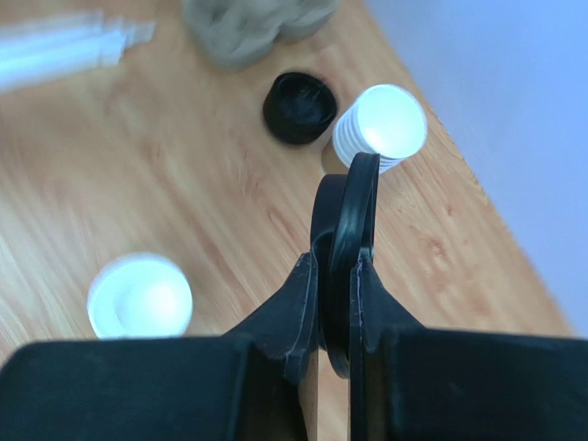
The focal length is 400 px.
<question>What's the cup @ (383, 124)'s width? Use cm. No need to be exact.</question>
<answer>11 cm</answer>
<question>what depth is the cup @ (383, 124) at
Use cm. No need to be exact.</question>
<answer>44 cm</answer>
